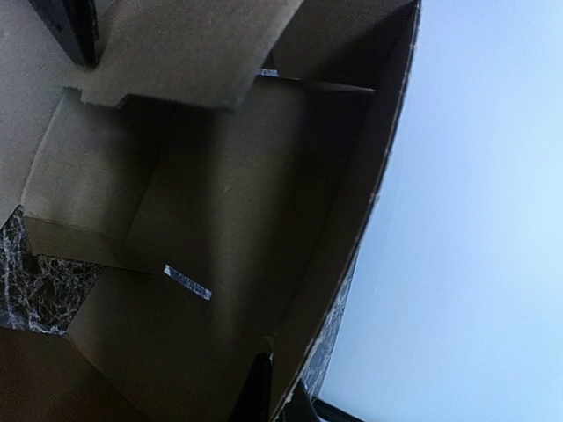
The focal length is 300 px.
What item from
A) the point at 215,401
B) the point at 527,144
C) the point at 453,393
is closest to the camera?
the point at 215,401

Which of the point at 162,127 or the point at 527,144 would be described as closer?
the point at 162,127

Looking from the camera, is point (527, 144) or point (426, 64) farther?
point (426, 64)

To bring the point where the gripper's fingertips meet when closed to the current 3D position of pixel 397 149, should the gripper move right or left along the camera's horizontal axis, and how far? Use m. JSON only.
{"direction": "right", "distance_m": 0.204}

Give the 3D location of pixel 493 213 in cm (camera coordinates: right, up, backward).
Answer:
(34.6, -0.2, -38.6)

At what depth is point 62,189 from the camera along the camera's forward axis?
10.8 centimetres

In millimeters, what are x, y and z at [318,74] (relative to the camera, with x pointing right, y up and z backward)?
(18, 53, -108)

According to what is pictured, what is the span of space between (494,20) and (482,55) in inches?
2.81

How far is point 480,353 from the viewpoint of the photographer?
41.2 cm

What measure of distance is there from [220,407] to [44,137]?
4.92 inches

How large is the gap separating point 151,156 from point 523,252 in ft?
1.70

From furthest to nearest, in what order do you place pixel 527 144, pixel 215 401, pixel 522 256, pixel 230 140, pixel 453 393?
pixel 453 393 → pixel 522 256 → pixel 527 144 → pixel 230 140 → pixel 215 401

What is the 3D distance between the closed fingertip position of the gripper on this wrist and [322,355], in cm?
47.0

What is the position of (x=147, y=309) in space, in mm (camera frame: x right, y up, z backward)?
(-55, -43, -120)

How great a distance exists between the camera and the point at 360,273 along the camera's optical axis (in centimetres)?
53.0

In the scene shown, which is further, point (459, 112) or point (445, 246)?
point (445, 246)

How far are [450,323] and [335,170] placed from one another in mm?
487

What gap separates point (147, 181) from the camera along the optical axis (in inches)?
5.45

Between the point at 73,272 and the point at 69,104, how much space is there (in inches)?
3.28

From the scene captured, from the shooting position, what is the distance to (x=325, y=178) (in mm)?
114

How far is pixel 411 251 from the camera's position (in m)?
0.47

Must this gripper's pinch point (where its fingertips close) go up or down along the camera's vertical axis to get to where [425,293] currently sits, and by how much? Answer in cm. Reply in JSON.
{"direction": "down", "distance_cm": 9.0}

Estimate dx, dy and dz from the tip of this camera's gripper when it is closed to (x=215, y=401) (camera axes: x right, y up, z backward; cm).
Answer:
(-2.2, -1.9, -0.3)

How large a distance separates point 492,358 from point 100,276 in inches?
23.42

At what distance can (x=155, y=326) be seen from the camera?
0.12 meters

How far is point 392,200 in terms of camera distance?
47.9cm

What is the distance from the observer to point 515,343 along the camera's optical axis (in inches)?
14.61
